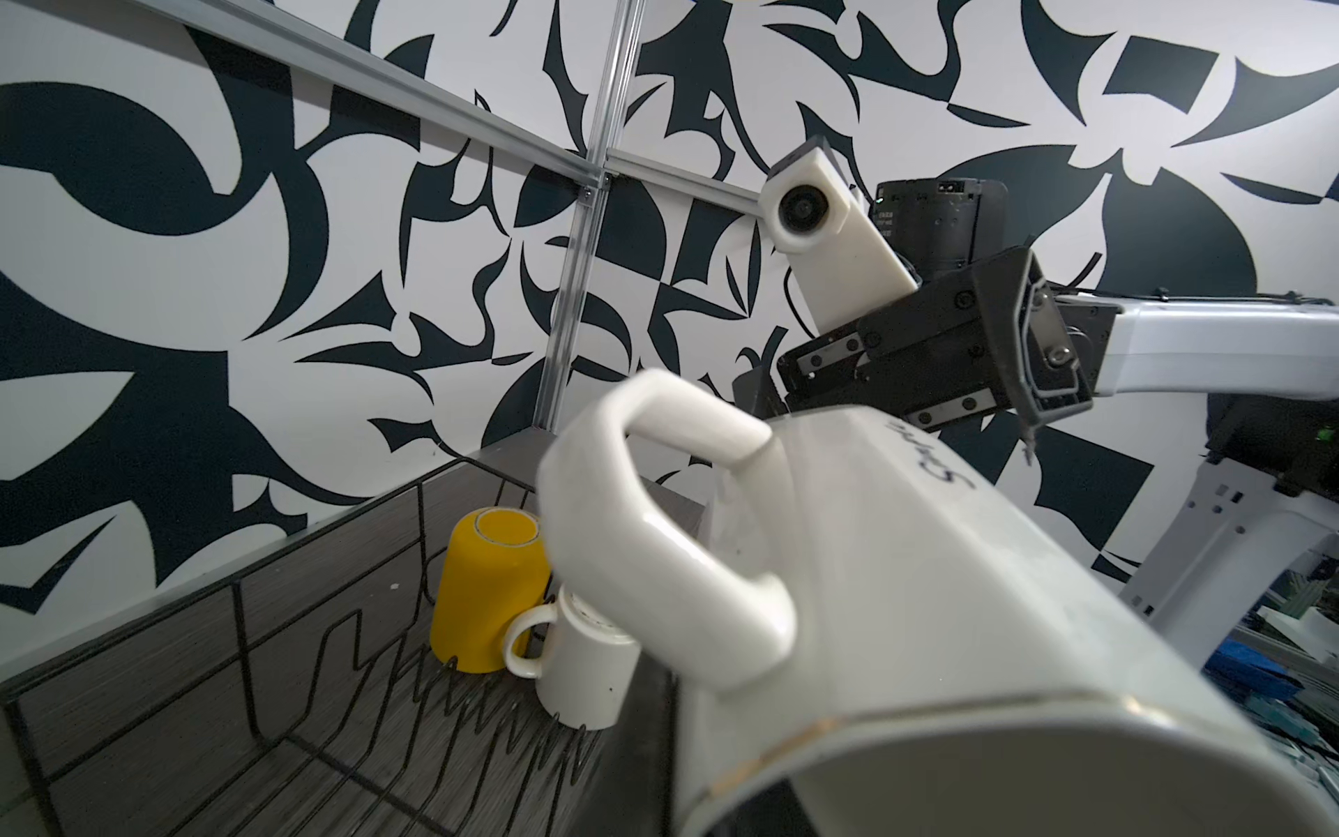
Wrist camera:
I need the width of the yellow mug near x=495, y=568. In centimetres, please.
roughly 7.6 cm
